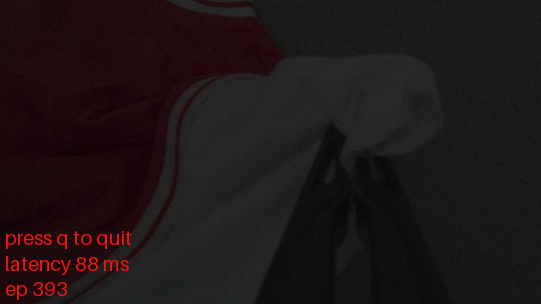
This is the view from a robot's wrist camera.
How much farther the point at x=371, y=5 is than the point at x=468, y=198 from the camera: 0.045 m.
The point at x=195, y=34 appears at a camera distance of 0.189 m.
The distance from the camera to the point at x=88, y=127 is 0.155 m.
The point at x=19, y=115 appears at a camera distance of 0.172 m.
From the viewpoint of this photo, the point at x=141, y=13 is 0.200 m away.
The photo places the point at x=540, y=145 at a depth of 0.156 m.
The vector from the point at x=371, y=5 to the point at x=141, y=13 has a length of 0.122 m.
